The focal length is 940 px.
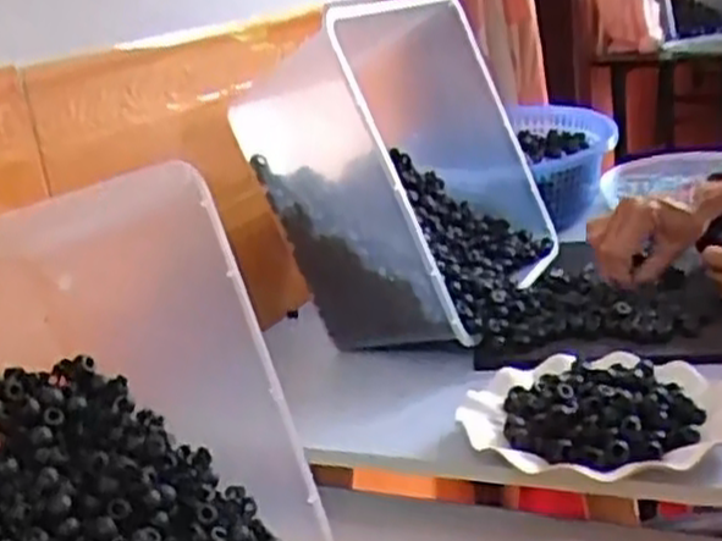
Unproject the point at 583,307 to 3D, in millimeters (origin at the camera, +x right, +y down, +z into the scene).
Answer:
(200, 33, 832)

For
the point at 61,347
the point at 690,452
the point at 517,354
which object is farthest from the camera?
the point at 517,354

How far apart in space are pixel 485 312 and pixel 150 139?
1.056ft

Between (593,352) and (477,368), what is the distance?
99mm

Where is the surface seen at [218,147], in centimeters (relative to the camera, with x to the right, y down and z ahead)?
(-12.6, -10.9, 84.0)

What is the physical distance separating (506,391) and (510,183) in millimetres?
407

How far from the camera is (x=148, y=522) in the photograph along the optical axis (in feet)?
1.884

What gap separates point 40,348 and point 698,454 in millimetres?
423

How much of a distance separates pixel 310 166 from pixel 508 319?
24.1 cm

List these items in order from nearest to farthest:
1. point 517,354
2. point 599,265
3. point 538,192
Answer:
point 517,354, point 599,265, point 538,192

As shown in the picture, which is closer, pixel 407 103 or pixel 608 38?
pixel 407 103

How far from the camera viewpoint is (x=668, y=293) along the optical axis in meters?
0.836

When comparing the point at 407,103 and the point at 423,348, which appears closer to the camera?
the point at 423,348

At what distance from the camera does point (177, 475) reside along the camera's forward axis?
605mm

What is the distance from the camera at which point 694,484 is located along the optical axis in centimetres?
56.6

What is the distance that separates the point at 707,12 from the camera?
1815mm

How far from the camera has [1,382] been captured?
0.592 metres

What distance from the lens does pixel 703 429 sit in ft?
1.942

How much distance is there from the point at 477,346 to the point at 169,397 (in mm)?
263

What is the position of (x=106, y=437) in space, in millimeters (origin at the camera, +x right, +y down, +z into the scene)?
(-159, 105, 599)

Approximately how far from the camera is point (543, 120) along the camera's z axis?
1.232 metres

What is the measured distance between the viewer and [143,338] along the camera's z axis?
0.634m
